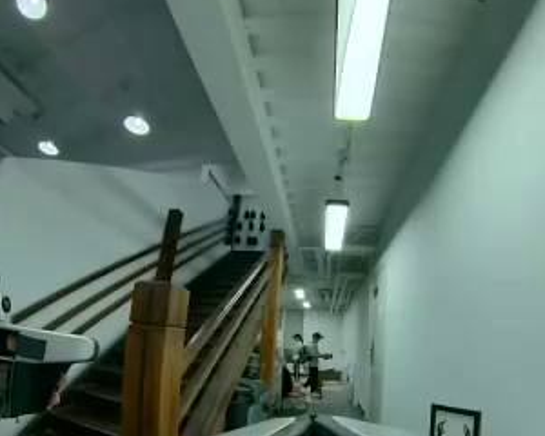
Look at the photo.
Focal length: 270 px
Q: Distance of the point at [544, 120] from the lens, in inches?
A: about 24.5 inches
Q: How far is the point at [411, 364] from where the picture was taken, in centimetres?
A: about 166.3 centimetres
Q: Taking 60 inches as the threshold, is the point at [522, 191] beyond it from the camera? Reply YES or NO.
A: NO
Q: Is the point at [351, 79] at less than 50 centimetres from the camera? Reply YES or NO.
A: NO
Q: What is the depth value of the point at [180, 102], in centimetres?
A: about 245.6 centimetres
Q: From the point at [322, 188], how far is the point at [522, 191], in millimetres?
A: about 2083 millimetres
